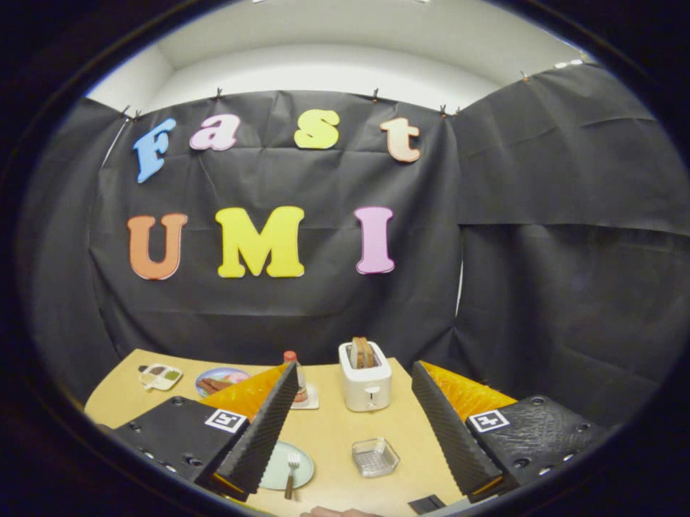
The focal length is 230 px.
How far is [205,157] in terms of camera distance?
791mm

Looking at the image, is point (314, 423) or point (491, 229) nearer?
point (314, 423)

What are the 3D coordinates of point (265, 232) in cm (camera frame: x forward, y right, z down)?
(84.5, -30.4, -11.5)

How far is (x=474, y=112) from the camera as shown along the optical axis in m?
0.73

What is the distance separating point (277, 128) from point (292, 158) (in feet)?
0.70

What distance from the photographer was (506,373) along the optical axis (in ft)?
1.96

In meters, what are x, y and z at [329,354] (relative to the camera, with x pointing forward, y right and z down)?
(0.874, -0.068, 0.449)

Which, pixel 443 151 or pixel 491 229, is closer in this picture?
pixel 491 229

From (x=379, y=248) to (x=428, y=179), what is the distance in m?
0.43

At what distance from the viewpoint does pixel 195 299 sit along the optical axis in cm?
78.0

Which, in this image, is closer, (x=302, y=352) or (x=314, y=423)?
(x=314, y=423)

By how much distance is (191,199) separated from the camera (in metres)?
0.79

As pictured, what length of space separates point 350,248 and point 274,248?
29.2 centimetres

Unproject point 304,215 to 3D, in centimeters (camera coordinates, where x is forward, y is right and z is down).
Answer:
(86.9, -15.7, -18.8)

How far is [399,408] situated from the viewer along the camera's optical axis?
50.2 centimetres

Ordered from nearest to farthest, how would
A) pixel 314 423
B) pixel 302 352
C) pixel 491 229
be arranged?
pixel 314 423 < pixel 491 229 < pixel 302 352

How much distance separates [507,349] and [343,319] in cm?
66.0

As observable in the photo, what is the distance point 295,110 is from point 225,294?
3.232ft

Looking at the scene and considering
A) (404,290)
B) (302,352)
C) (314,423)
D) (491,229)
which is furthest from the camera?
(404,290)

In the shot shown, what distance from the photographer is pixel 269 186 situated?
84.7cm

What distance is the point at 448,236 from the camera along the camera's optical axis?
91.8 centimetres

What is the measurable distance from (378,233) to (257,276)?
50.8cm

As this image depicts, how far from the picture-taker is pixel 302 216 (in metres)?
0.87
